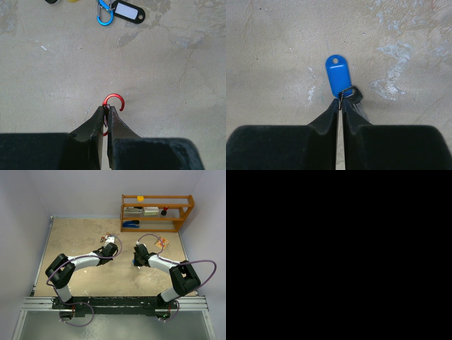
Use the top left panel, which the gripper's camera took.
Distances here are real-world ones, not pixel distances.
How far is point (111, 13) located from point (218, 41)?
0.154m

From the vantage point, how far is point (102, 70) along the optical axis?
0.634ft

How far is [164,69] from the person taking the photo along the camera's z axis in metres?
0.192

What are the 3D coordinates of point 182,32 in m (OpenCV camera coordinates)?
(0.094, -0.074, 0.190)

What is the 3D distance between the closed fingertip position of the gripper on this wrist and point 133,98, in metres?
0.058

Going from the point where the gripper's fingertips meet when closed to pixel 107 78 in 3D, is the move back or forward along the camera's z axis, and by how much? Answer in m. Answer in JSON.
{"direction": "forward", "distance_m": 0.045}

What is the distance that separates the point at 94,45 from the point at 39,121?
13.4 cm

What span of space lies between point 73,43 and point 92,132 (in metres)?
0.151

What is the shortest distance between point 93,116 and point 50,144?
0.077 metres

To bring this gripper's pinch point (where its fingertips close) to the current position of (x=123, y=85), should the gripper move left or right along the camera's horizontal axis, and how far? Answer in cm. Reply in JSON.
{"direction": "right", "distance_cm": 2.1}

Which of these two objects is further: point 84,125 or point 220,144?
point 220,144

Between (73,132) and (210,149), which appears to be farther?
(210,149)

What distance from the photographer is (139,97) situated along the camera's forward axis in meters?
0.194

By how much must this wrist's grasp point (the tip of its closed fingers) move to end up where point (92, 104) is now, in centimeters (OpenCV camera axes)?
(-2.4, 0.1, 4.7)

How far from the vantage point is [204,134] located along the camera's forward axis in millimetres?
193

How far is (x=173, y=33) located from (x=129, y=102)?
113 mm

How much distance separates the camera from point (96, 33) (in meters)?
0.192

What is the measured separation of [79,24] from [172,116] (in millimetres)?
183

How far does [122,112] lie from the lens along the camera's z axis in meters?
0.195

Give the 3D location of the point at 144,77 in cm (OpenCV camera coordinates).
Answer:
(4.1, -1.2, 19.3)

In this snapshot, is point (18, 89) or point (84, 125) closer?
point (84, 125)

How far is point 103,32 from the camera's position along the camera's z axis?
0.629 feet

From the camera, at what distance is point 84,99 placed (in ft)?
0.640

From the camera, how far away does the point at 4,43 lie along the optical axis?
7.65 inches

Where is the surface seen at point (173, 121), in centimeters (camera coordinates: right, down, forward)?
(8.3, 5.0, 19.4)
